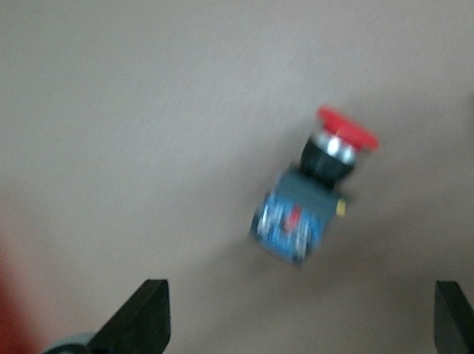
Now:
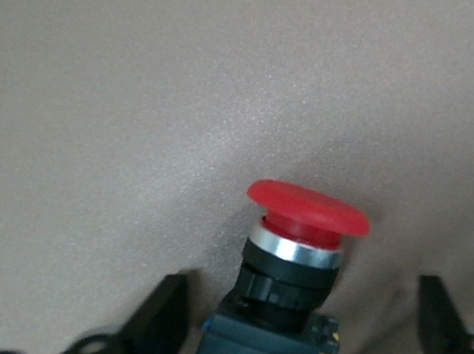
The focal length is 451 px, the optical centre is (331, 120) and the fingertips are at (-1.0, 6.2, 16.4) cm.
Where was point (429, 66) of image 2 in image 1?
[434, 62]
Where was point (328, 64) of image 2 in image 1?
[372, 46]
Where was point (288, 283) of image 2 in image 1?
[327, 163]
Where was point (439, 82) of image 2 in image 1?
[437, 74]
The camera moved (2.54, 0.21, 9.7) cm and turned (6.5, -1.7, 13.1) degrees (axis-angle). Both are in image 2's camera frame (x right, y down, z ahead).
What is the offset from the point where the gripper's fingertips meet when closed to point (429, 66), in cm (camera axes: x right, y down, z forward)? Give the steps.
In image 1: (434, 62)
Lens distortion: small
With the camera's turn undone = (434, 62) rotated by (-6.5, 1.7, -13.1) degrees = (437, 90)
Parallax in y = 90 - 66 = 24 px
Pixels from centre = 90 - 120 = -30 px
Depth = (focal length * move down - pixels from centre * move ahead) / parallax = (451 * 0.21 - (-30) * 9.7) / 24 = (94.71 - (-291)) / 24 = 385.71 / 24 = 16.1 cm
Right of the camera = (x - centre x) * depth / focal length = (429 - 331) * 16.1 / 451 = 3.5 cm
Down from the camera = (y - centre y) * depth / focal length = (66 - 120) * 16.1 / 451 = -1.9 cm
Offset = (right, down, depth) - fingertips = (3.5, -1.9, 16.1) - (-1.0, 6.2, 16.4) = (4.5, -8.1, -0.3) cm
Between the fingers? no
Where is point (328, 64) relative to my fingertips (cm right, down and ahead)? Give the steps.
In image 1: (372, 46)
Lens distortion: small
With the camera's turn undone = (372, 46) rotated by (-6.5, 1.7, -13.1) degrees = (373, 88)
Parallax in x = 373 - 328 = 45 px
Pixels from centre = 373 - 331 = 42 px
Depth = (focal length * move right - pixels from centre * move ahead) / parallax = (451 * 2.54 - 42 * 9.7) / 45 = (1145.54 - 407.4) / 45 = 738.14 / 45 = 16.4 cm
Right of the camera = (x - centre x) * depth / focal length = (328 - 331) * 16.4 / 451 = -0.1 cm
Down from the camera = (y - centre y) * depth / focal length = (64 - 120) * 16.4 / 451 = -2.0 cm
Offset = (right, down, depth) - fingertips = (-0.1, -2.0, 16.4) - (-1.0, 6.2, 16.4) = (0.9, -8.2, 0.0) cm
Between the fingers? no
